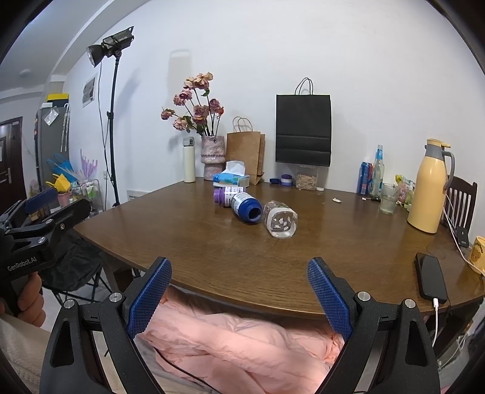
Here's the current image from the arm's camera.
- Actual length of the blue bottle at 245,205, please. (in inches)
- 3.7 in
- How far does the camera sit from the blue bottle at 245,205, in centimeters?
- 46.2 cm
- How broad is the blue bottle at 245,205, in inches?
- 2.5 in
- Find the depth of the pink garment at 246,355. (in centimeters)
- 19.1 cm
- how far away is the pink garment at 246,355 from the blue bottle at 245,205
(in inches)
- 13.3 in
